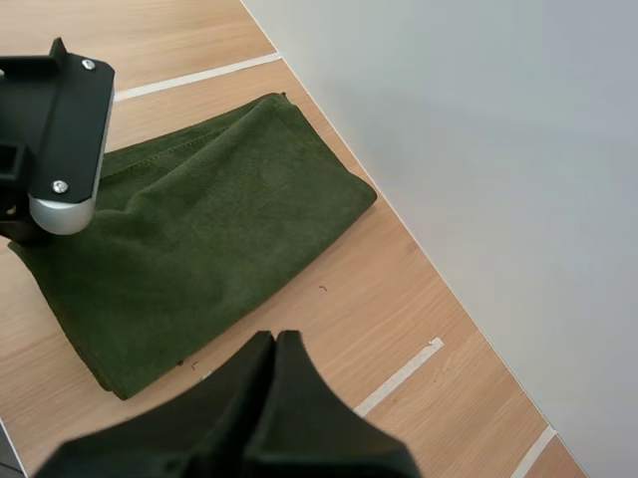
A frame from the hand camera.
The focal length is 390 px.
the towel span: 35.5 cm
